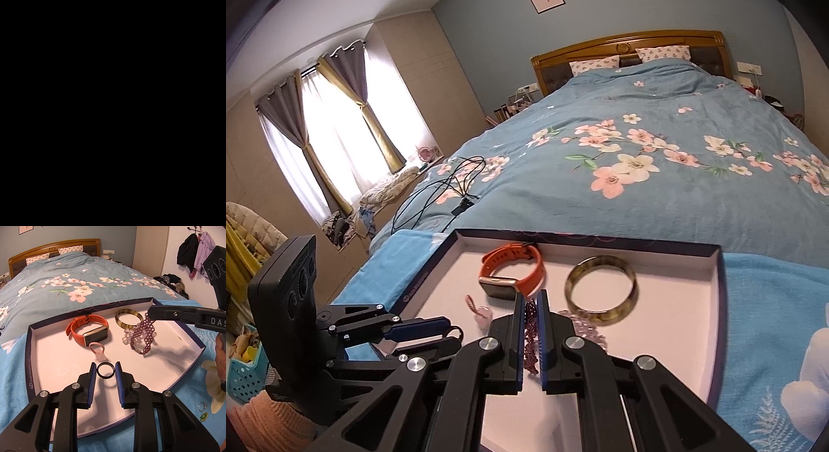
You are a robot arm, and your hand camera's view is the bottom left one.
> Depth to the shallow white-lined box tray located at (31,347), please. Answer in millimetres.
136
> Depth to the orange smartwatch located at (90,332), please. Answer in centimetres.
15.9
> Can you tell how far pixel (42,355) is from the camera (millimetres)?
149
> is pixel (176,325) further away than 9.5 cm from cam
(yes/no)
yes
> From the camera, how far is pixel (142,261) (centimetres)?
181.9
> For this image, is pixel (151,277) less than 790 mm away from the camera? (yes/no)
no
